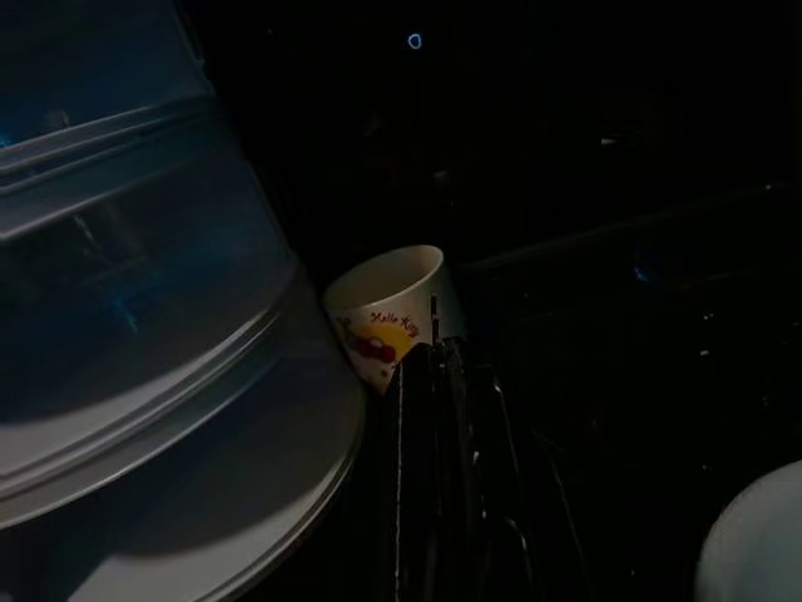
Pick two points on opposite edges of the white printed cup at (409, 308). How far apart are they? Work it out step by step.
Actual span ≈ 8.3 cm
Edges: (341, 343), (453, 287)
Span in pixels = √((453 - 341)² + (343 - 287)²) = 125 px
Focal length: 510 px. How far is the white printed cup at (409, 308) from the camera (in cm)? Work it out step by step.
Depth = focal length · actual span / span in pixels = 510 · 8.3 / 125 = 33.9 cm
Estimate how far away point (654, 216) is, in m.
0.366
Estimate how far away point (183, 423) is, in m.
0.213
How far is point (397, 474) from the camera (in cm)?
6.8
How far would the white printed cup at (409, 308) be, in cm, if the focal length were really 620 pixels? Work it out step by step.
Depth = focal length · actual span / span in pixels = 620 · 8.3 / 125 = 41.2 cm
